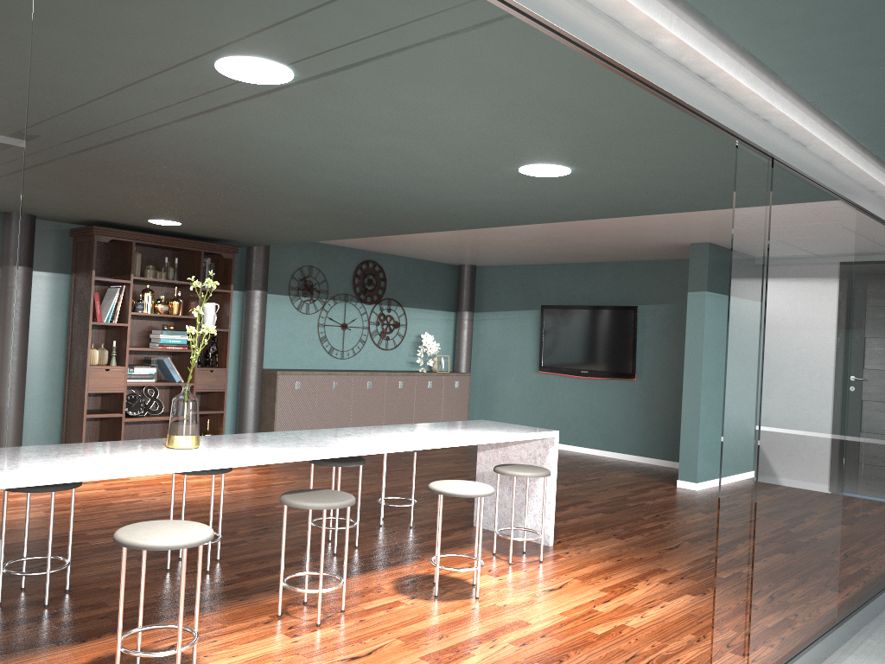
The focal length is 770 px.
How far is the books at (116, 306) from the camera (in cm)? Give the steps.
Edges: (121, 285), (112, 322)
True span ≈ 32.8 cm
Span in the image = sqrt((121 - 112)^2 + (322 - 285)^2) = 38 px
Distance from the camera = focal length * true span / span in the image = 770 * 32.8 / 38 = 664.6 cm
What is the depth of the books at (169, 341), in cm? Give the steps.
Edges: (151, 340), (187, 342)
True span ≈ 32.8 cm
Span in the image = sqrt((187 - 151)^2 + (342 - 340)^2) = 36 px
Distance from the camera = focal length * true span / span in the image = 770 * 32.8 / 36 = 701.6 cm
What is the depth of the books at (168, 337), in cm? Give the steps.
Edges: (150, 336), (187, 338)
True span ≈ 33.5 cm
Span in the image = sqrt((187 - 150)^2 + (338 - 336)^2) = 37 px
Distance from the camera = focal length * true span / span in the image = 770 * 33.5 / 37 = 697.2 cm
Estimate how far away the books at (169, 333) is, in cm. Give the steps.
Edges: (151, 331), (187, 333)
True span ≈ 32.3 cm
Span in the image = sqrt((187 - 151)^2 + (333 - 331)^2) = 36 px
Distance from the camera = focal length * true span / span in the image = 770 * 32.3 / 36 = 690.9 cm
